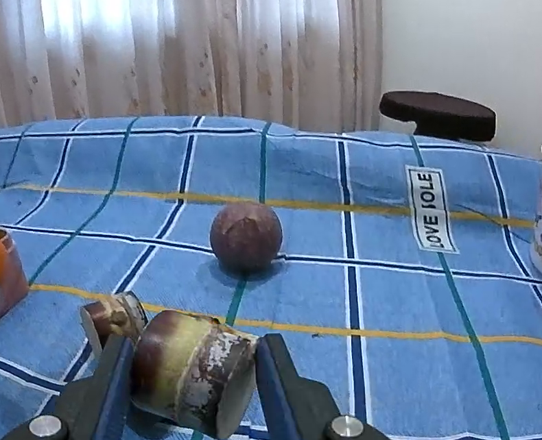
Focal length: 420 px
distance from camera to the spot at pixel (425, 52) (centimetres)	223.5
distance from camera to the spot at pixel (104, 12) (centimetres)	113.5
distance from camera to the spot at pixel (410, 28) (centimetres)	223.0
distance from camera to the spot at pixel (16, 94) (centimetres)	98.5
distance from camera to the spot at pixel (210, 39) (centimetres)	138.4
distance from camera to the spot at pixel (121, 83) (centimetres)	124.4
